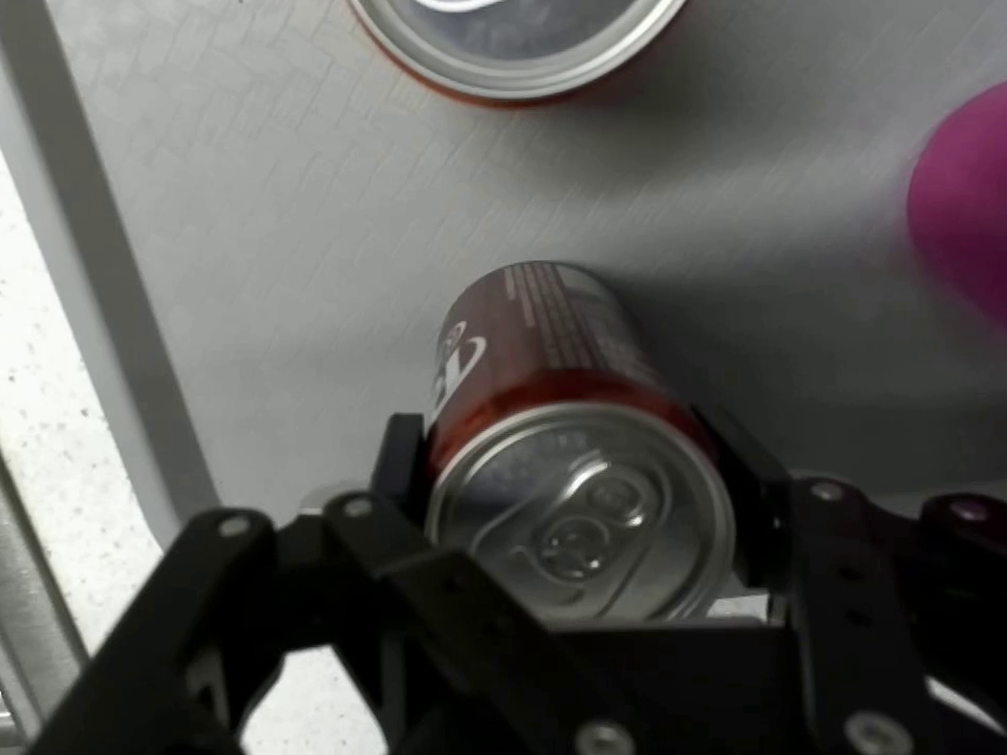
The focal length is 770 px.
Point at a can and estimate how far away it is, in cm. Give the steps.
Pixel: (581, 504)
Edge pixels: (428, 442), (707, 442)
Apparent size = 707 - 428 = 279 px
Actual size ≈ 4.9 cm
Distance from the camera = focal length · actual size / apparent size = 770 · 4.9 / 279 = 13.5 cm
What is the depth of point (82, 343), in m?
0.23
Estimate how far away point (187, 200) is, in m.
0.23
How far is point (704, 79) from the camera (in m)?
0.20
